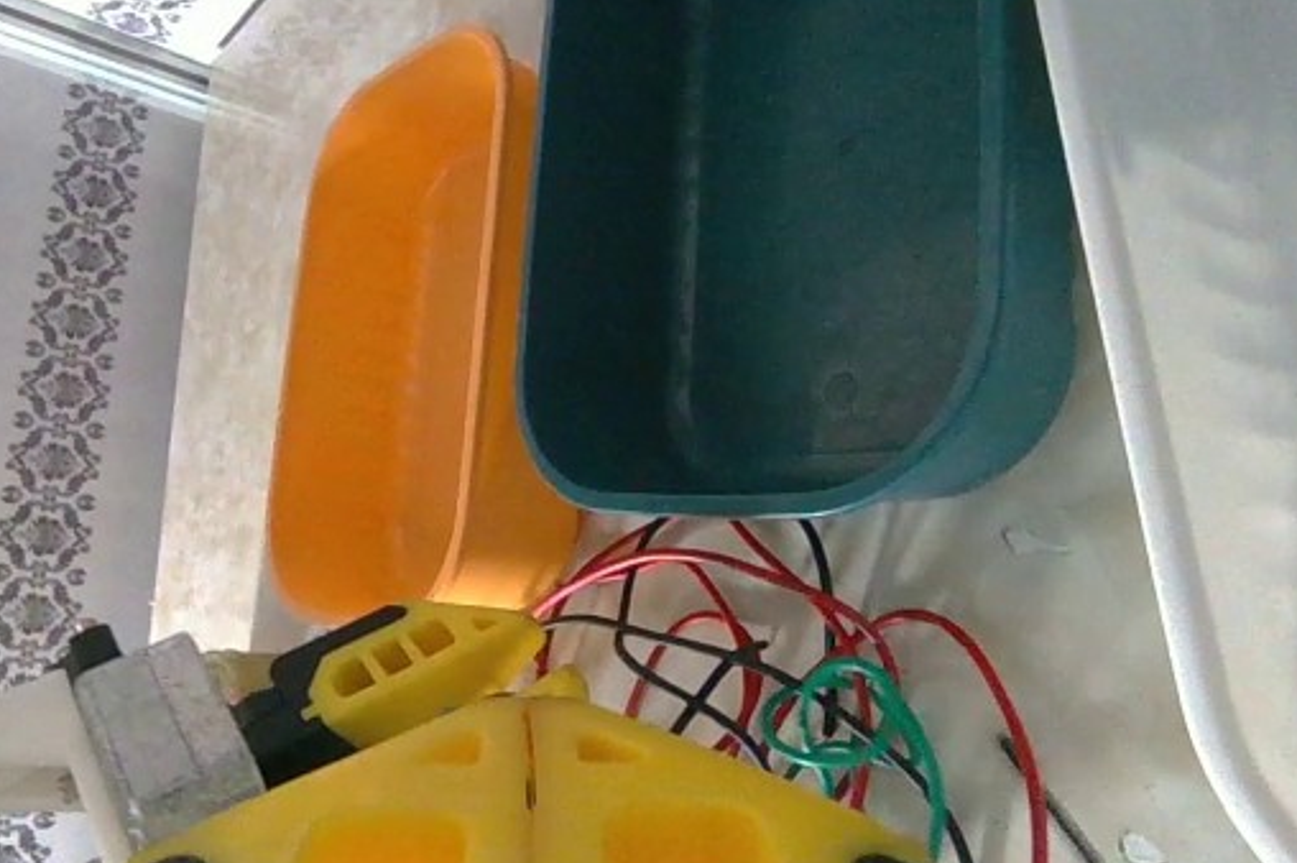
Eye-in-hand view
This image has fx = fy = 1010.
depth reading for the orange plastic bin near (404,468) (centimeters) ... 49.3
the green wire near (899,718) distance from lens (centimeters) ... 25.8
